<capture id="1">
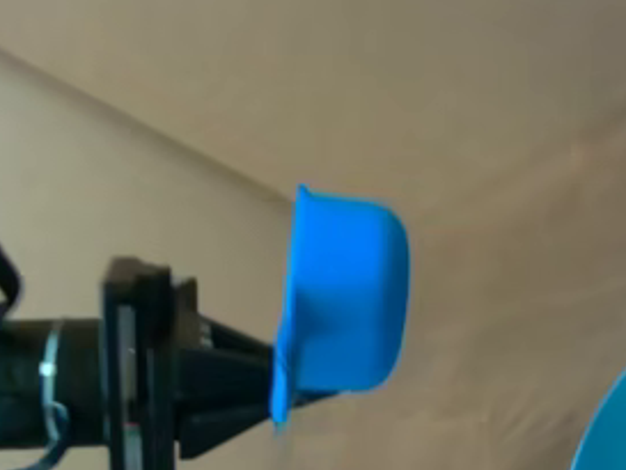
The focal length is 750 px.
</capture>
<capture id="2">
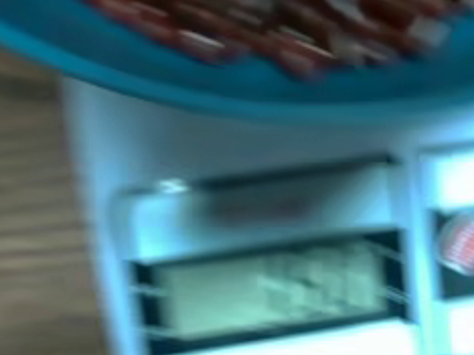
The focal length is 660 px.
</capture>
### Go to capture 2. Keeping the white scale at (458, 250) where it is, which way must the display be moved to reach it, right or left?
right

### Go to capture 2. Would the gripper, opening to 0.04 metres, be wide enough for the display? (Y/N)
Y.

